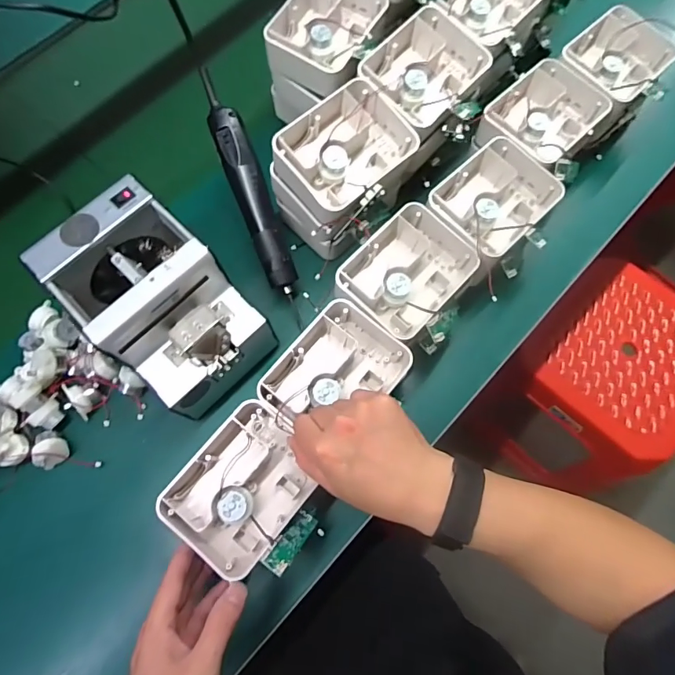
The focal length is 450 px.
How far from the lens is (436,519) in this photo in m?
0.326

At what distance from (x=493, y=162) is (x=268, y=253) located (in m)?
0.272

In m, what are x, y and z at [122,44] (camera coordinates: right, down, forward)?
(-0.385, -0.526, 0.801)

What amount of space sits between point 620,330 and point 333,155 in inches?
23.58

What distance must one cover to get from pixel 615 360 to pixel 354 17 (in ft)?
2.110

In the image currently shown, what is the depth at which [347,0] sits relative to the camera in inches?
20.80

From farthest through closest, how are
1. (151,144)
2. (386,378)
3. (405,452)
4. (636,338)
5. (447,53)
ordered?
(636,338) > (151,144) > (447,53) > (386,378) > (405,452)

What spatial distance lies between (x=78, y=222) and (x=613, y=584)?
523 mm

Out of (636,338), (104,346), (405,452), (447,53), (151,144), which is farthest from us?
(636,338)

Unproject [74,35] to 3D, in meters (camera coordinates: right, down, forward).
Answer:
(-0.436, -0.500, 0.739)

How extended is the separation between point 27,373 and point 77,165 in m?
0.322

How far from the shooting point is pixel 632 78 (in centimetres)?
54.9

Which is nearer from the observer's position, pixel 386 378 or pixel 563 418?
pixel 386 378

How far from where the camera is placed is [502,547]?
334 mm

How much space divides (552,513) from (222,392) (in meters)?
0.327

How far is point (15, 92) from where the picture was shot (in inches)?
28.66

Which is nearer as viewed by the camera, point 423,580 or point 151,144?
point 423,580

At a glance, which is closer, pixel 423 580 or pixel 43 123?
pixel 423 580

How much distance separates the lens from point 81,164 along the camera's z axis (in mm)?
625

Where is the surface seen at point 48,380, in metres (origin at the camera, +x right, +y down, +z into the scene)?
(-0.305, 0.045, 0.471)

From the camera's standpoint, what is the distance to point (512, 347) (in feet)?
1.628

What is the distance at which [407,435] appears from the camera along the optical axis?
342 mm

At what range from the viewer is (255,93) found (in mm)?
621
